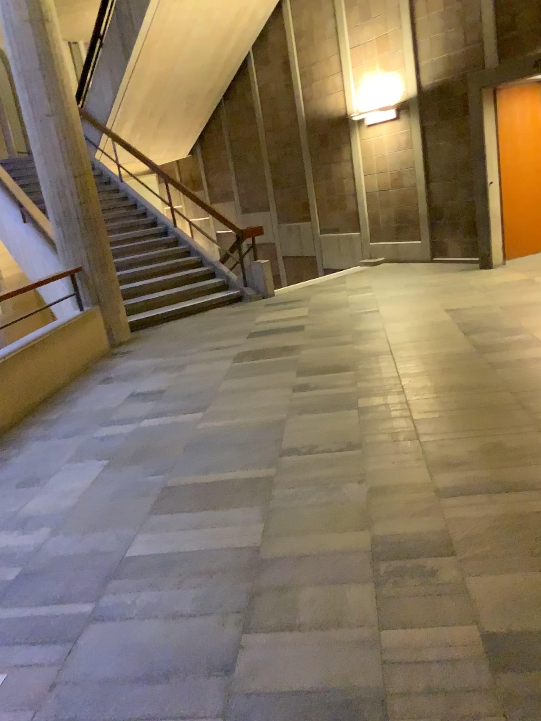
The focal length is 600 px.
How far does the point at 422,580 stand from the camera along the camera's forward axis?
6.85 feet

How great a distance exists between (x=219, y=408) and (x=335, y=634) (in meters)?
2.32

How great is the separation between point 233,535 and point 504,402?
1.78 metres

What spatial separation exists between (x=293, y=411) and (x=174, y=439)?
30.3 inches

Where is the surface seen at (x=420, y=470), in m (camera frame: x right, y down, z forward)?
(0.72, 0.56, 2.84)

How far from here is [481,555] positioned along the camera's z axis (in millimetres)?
2162

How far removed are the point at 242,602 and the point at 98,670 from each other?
515mm

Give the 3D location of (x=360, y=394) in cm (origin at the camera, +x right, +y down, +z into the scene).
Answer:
(60, 27, 394)

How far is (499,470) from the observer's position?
2.71m

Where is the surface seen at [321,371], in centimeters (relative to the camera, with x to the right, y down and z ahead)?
(39, 15, 452)

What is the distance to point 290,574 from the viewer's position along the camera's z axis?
224 cm

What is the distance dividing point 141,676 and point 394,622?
0.82 m

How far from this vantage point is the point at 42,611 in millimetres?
2285

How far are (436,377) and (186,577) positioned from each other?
230 centimetres

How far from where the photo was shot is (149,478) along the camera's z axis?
3246 mm

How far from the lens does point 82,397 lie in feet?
16.2

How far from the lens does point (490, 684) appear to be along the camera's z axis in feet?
5.39

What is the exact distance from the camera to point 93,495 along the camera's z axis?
316cm

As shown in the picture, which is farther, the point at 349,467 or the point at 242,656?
the point at 349,467
